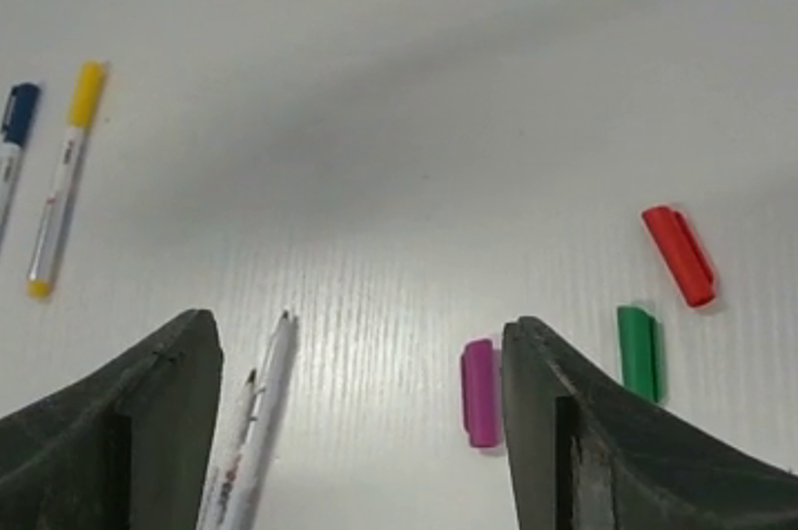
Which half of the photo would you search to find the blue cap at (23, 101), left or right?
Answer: left
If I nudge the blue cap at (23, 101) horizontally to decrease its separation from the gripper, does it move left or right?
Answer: right
